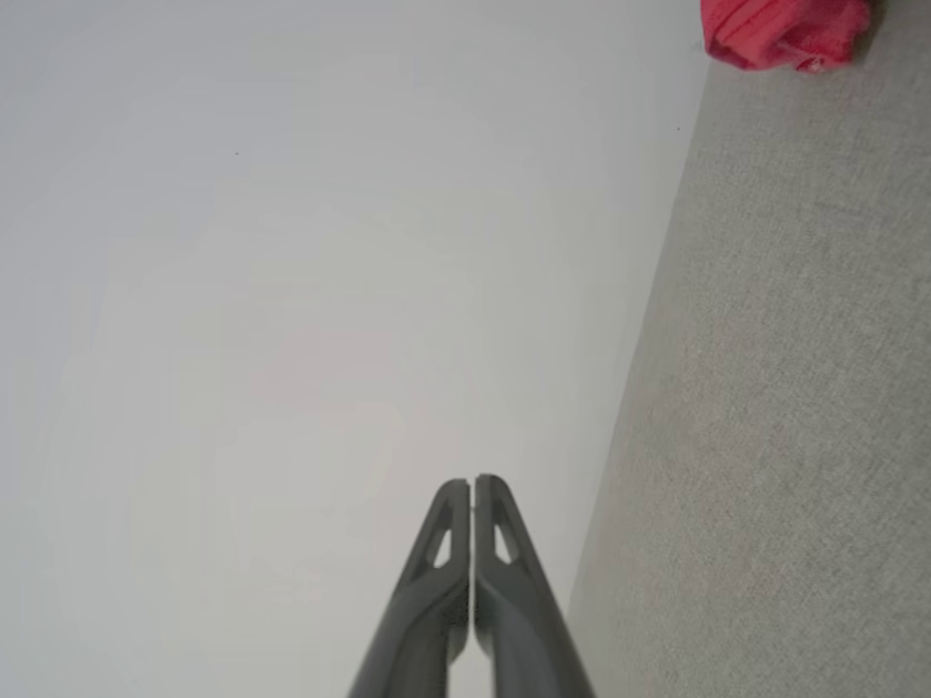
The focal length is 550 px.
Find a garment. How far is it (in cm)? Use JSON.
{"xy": [785, 32], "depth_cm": 17.9}
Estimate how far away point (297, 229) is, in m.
0.46
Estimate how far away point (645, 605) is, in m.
0.34
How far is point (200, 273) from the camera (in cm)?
47.1
